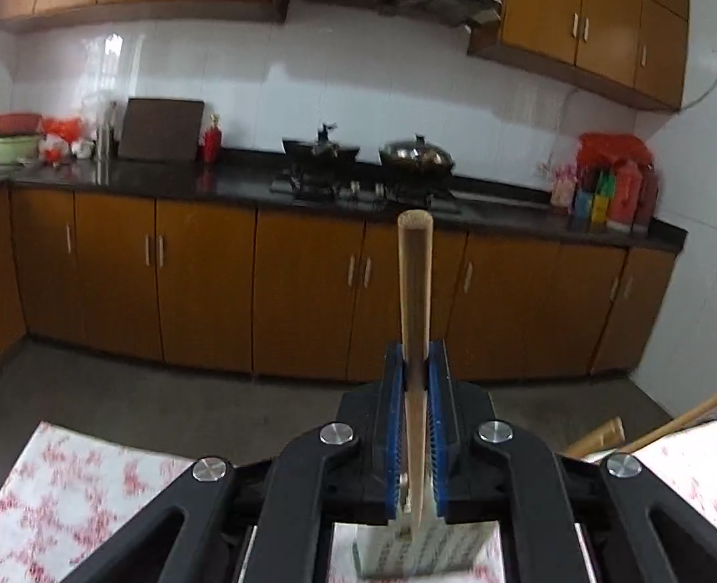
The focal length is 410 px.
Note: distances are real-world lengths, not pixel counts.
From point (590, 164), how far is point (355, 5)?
1.403 m

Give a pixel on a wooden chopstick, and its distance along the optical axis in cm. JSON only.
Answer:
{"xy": [415, 296], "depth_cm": 10.1}

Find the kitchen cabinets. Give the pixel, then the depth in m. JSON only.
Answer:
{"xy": [204, 283], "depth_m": 1.423}

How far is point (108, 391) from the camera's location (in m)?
1.368

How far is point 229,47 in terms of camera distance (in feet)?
5.197

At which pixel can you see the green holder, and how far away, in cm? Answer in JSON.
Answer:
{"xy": [418, 547], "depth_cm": 33.0}

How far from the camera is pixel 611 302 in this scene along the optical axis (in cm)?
162.4

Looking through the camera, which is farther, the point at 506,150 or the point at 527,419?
the point at 506,150

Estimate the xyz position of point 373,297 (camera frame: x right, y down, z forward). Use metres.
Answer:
(0.054, 0.022, 1.503)

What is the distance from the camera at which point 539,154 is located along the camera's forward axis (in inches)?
74.35

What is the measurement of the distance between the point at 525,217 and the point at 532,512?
176.1 cm

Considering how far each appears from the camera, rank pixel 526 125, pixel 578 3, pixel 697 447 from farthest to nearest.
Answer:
pixel 526 125 → pixel 578 3 → pixel 697 447

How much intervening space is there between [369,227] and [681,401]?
1.690 metres

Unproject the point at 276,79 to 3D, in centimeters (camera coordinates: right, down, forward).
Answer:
(-39.7, -93.4, 166.5)

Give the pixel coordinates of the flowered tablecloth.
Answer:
(97,490)

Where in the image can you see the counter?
(485, 209)

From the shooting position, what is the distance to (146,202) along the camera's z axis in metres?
1.286

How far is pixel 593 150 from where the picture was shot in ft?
5.770

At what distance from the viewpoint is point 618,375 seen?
1905 millimetres

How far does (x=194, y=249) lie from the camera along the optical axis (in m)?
1.370

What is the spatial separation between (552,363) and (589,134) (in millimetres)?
1226

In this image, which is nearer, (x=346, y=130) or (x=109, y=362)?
(x=109, y=362)
